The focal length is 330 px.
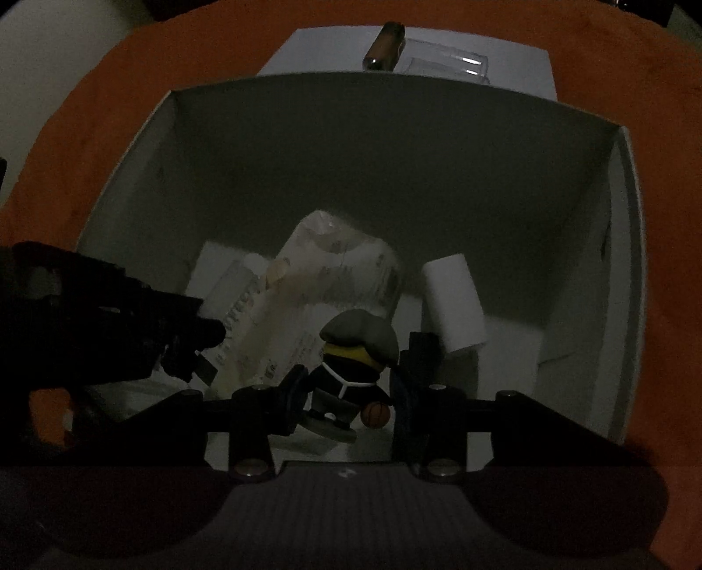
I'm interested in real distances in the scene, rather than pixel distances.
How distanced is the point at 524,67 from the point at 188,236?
1.282ft

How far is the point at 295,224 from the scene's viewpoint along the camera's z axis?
0.279 m

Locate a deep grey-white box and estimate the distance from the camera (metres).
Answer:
(131,176), 0.203 metres

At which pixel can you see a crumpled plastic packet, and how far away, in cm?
(333, 268), 20.4 cm

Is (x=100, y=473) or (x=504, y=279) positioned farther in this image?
(x=504, y=279)

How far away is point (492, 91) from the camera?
0.432 feet

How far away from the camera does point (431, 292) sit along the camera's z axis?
0.190 metres

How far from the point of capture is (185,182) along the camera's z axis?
0.261 m

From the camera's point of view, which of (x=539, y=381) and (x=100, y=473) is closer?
(x=100, y=473)

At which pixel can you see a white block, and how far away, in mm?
(452, 298), 184 mm

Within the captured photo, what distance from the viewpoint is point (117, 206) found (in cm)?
19.8

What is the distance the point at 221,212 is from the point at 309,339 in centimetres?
18.6

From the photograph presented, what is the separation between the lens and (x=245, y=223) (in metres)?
0.294

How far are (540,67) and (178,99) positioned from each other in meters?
0.360

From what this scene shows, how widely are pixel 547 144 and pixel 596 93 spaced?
27.2cm

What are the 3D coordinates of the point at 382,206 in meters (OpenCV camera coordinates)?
(0.024, -0.078, 0.267)

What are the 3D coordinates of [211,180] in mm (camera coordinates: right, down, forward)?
(-143, -120, 294)

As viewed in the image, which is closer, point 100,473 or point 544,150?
point 100,473

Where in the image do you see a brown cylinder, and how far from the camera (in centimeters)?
(386, 46), 26.6 centimeters

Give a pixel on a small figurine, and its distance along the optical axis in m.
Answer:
[355, 373], 0.127 m

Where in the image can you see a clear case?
(443, 66)

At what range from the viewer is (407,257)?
25.0 centimetres

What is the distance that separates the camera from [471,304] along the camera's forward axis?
18.0 centimetres
